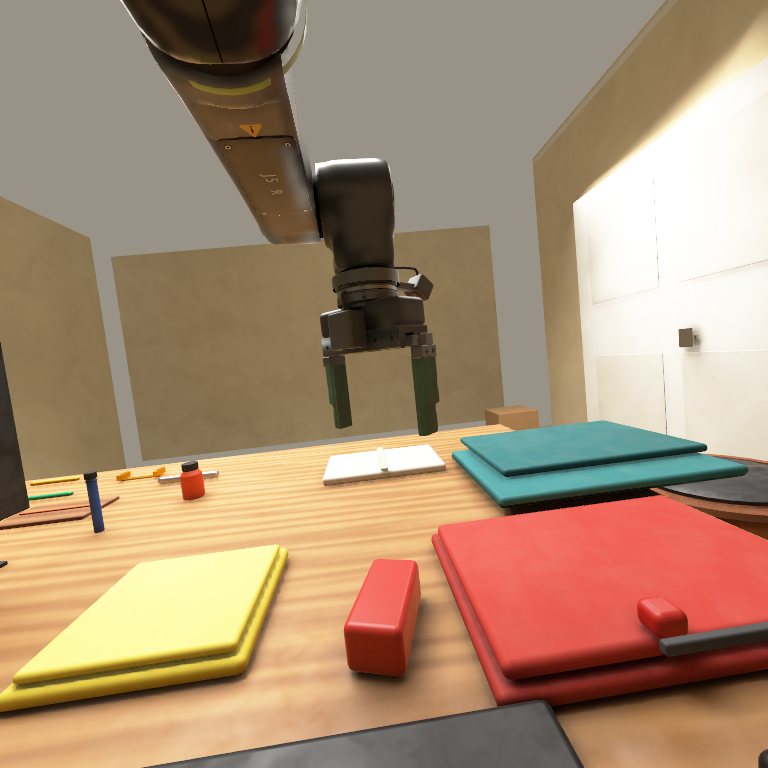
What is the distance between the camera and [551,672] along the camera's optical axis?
29.4 centimetres

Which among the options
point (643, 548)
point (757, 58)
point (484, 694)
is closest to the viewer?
point (484, 694)

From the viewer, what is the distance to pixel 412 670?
33.6cm

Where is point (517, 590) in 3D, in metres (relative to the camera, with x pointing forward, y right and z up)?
(0.379, 0.146, -0.226)

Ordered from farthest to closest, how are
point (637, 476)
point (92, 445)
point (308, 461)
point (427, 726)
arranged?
point (92, 445)
point (308, 461)
point (637, 476)
point (427, 726)

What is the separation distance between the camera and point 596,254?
8.113ft

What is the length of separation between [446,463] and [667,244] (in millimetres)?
1966

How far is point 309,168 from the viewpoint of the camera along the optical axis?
11.71 inches

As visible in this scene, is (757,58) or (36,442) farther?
(36,442)

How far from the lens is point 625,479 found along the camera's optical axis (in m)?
0.641

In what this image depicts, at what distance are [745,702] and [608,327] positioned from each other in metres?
2.605

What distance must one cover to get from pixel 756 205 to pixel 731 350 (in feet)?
2.069

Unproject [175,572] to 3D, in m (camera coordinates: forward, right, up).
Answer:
(0.499, -0.300, -0.272)

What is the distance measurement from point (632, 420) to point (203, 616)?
266.8 centimetres

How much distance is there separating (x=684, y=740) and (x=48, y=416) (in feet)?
14.991

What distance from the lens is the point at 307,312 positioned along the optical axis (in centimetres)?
494.5

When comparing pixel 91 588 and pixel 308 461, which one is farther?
pixel 308 461

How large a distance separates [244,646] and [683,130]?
8.809ft

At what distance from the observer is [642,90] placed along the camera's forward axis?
6.906 ft

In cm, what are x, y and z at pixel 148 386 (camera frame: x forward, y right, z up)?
(485.7, -330.2, -3.5)

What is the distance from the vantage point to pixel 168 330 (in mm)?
4831

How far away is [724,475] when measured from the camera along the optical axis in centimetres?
64.4
